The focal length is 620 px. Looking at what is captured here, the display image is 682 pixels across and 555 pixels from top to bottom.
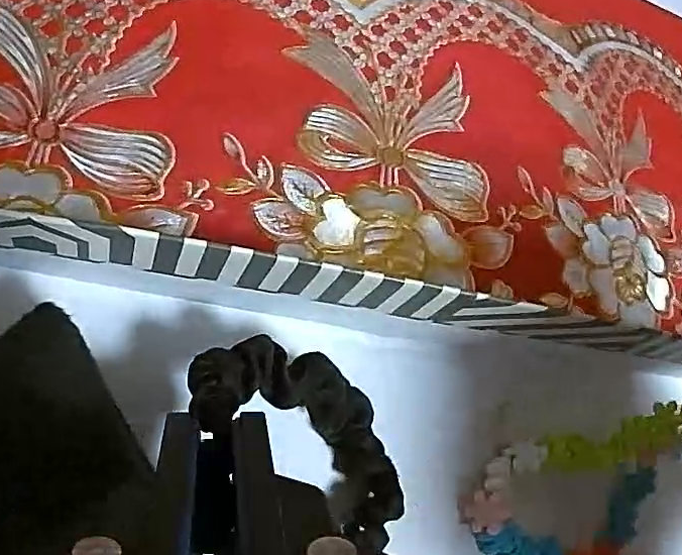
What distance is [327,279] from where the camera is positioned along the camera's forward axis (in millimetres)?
144

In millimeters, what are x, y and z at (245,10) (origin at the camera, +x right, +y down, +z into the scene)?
(-31, -94, 202)

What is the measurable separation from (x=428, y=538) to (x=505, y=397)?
0.162 ft

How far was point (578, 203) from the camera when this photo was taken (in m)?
0.23

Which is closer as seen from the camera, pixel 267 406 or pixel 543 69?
pixel 267 406

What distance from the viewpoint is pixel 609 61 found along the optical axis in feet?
0.90

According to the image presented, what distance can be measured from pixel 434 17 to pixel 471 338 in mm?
134

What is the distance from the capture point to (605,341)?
0.590 ft

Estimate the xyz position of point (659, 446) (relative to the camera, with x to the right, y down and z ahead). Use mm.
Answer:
(113, 57, 191)

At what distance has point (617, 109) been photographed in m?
0.26

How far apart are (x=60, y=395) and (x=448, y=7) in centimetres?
21.3

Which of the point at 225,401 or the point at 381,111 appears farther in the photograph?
the point at 381,111

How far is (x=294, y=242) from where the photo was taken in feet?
0.59

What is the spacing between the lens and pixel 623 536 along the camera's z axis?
0.19 m

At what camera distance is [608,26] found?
0.29m

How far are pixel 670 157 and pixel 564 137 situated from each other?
7.6 centimetres

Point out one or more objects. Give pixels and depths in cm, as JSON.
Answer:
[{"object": "black scrunchie", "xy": [323, 403], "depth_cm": 15.5}]

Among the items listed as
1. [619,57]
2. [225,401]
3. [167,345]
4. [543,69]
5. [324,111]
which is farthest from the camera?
[619,57]
